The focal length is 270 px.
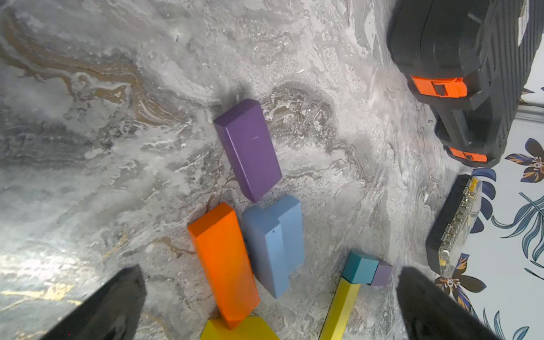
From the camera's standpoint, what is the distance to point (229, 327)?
21.4 cm

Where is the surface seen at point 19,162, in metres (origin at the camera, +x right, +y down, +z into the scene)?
(-0.105, -0.003, 0.112)

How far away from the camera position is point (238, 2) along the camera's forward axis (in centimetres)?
15.1

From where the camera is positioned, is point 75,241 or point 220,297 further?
point 220,297

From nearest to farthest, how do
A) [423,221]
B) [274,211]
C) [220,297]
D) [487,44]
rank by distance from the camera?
[220,297]
[274,211]
[487,44]
[423,221]

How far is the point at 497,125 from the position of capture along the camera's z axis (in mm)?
387

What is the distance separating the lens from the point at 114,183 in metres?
0.14

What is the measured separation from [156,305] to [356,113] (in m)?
0.23

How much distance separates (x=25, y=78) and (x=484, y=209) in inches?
36.75

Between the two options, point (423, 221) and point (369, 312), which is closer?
point (369, 312)

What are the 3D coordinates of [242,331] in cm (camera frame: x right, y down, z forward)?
(-2.3, 11.2, 22.1)

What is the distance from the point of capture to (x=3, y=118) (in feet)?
0.34

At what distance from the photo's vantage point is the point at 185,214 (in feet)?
0.57

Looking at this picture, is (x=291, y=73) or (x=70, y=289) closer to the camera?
(x=70, y=289)

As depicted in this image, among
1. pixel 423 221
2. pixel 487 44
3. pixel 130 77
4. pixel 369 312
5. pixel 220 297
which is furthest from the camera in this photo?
pixel 423 221

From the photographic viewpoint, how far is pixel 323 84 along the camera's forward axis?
225mm

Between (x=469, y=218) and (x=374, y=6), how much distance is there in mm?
532

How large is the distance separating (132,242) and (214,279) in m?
0.06

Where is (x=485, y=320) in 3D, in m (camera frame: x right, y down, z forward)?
(0.502, 0.326, 0.692)

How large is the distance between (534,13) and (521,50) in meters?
0.06

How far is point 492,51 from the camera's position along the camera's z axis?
0.860 feet

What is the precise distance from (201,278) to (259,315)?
0.284ft

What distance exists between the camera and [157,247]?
16.7 cm
